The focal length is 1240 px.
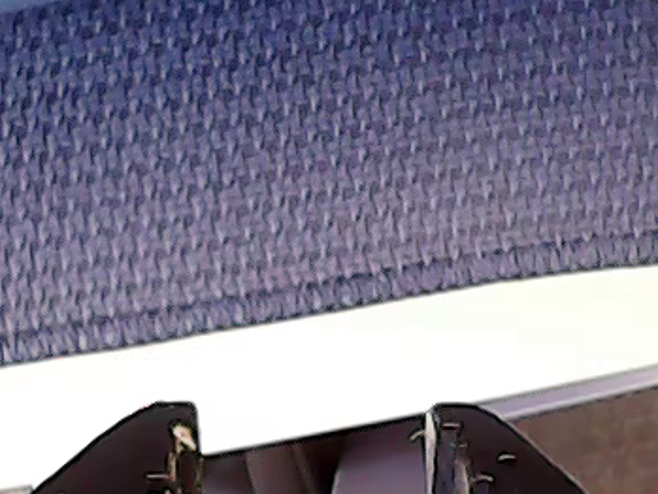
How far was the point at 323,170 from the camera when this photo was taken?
1.051 ft

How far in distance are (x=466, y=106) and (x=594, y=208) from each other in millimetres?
43

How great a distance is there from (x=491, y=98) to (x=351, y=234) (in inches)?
1.98

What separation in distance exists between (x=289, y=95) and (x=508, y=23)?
0.059 metres

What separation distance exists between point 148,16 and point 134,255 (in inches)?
2.46

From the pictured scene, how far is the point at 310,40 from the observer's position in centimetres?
31.7

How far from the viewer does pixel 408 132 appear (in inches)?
12.56

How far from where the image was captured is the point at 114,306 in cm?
32.7

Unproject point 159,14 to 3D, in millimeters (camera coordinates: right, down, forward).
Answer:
(-44, -60, 318)

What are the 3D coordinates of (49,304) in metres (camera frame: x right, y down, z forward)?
(-0.074, 0.015, 0.327)

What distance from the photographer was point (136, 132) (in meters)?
0.320

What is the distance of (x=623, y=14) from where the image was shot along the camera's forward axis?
0.314 metres

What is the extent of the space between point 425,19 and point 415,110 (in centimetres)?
2.3

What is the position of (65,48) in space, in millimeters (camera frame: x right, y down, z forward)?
(-69, -52, 319)

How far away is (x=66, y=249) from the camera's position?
32.5cm

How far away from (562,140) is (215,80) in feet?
0.298

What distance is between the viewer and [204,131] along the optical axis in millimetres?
320

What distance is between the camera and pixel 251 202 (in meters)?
0.322
